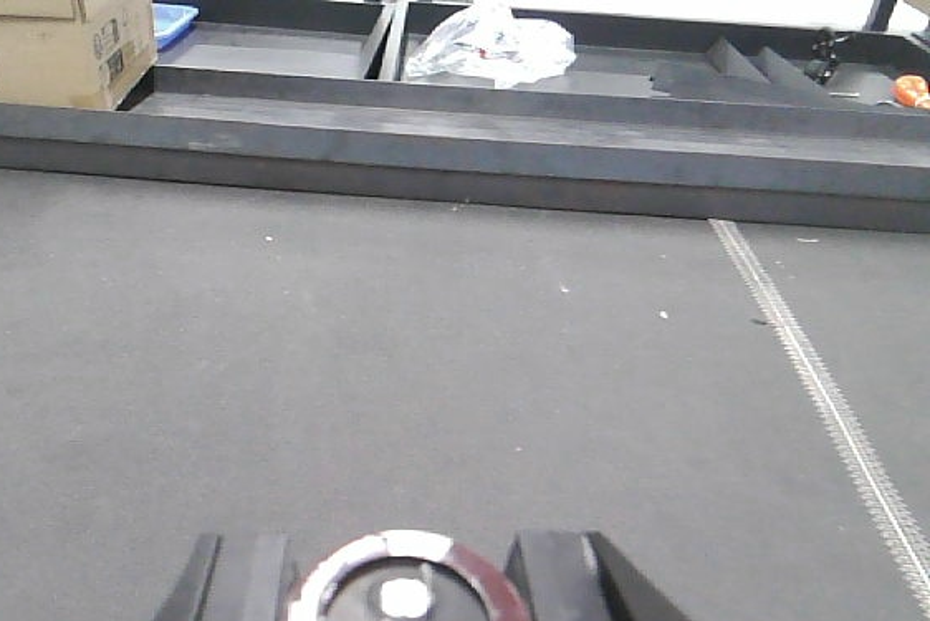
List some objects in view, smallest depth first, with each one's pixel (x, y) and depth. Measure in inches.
- clear plastic bag: [482, 40], 59.1 in
- orange object: [910, 90], 62.4 in

